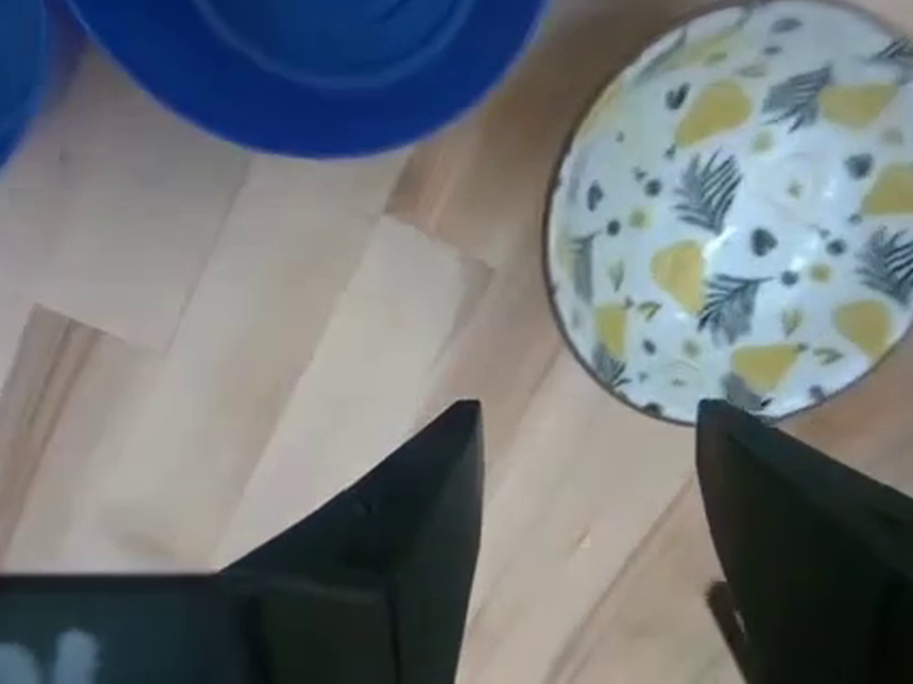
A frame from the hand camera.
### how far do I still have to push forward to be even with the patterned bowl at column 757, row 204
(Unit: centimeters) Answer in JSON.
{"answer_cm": 13.3}

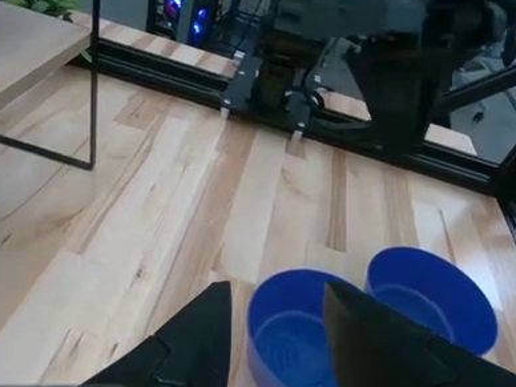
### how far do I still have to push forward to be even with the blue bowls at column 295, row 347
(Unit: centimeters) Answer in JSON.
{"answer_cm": 21.5}

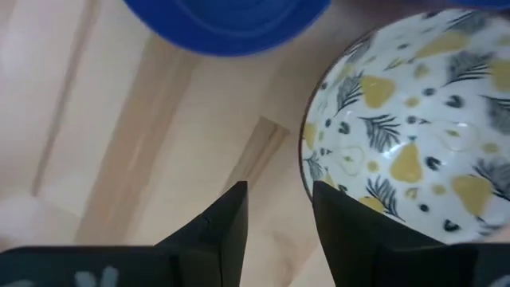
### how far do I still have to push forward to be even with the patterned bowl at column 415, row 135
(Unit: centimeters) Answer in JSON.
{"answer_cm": 5.8}

